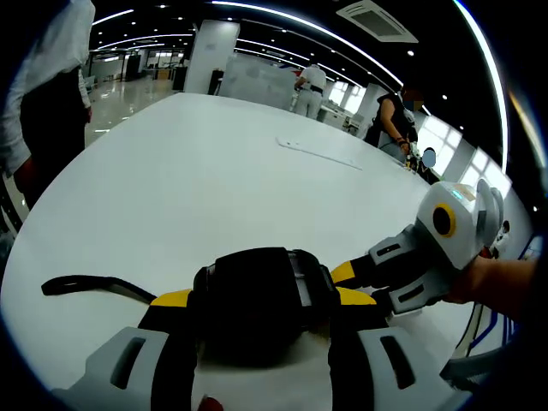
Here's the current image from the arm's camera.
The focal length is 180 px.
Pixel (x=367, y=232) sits 28 centimeters from the camera.
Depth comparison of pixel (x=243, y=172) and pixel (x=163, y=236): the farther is pixel (x=243, y=172).
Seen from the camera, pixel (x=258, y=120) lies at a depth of 60 centimeters.
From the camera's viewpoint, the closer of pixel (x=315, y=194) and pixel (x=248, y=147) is pixel (x=315, y=194).
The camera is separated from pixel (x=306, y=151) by 48 centimeters.
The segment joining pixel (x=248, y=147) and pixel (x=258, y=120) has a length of 29 centimeters.
